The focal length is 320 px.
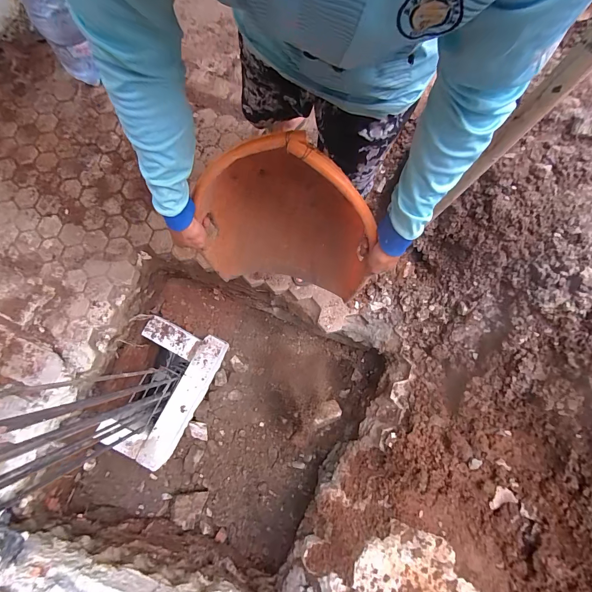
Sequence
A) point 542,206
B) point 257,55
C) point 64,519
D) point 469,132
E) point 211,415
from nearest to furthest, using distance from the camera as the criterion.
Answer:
1. point 469,132
2. point 257,55
3. point 542,206
4. point 64,519
5. point 211,415

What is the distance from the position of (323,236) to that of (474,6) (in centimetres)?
51.8

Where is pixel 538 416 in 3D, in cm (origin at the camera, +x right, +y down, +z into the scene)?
(74.0, 36.9, 99.9)

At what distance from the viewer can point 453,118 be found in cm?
37.7

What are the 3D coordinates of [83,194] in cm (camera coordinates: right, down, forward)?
(-87.1, -41.6, 129.3)

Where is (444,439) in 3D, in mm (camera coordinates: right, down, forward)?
(500, 482, 1097)

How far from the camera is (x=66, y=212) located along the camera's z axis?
50.11 inches

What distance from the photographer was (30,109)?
4.470ft

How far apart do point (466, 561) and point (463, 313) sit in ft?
2.498

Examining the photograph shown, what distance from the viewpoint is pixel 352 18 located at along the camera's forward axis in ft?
0.803

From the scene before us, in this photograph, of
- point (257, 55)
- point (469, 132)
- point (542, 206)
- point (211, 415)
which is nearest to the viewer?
point (469, 132)

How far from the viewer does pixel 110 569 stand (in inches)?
39.55

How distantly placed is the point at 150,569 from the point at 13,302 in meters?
1.037

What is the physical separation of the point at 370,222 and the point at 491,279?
761 millimetres

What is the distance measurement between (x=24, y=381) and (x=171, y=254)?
647mm

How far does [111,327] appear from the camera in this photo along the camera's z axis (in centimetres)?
123.5

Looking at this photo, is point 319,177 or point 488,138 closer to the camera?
point 488,138

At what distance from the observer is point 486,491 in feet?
3.401

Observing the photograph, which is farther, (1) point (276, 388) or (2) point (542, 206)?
(1) point (276, 388)

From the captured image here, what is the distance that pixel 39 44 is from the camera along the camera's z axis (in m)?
1.395

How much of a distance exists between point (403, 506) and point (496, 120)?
1131 mm

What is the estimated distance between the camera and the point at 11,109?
53.55 inches

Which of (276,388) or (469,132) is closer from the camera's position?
(469,132)
